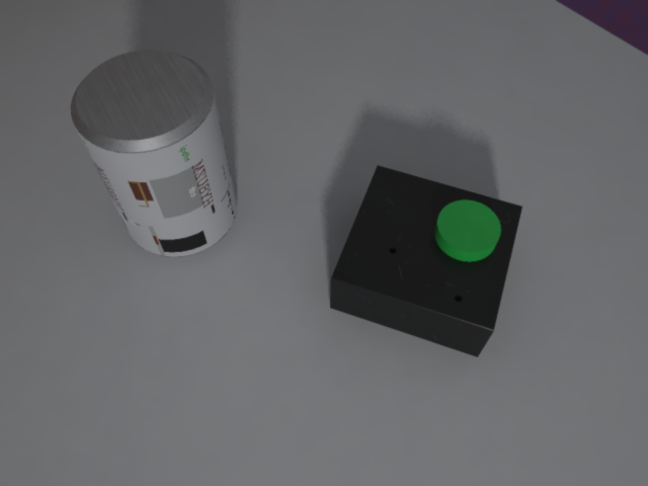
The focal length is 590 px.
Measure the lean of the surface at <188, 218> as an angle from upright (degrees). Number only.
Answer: 0
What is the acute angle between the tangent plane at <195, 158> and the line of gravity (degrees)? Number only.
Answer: 0
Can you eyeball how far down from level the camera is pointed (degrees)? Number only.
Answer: 58
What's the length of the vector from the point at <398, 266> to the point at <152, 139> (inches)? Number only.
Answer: 5.9
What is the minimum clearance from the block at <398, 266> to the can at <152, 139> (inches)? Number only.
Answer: 3.2
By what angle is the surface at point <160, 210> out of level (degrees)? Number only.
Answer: 90
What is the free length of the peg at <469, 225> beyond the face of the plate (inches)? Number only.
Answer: 0.4
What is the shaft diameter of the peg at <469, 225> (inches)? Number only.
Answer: 1.4
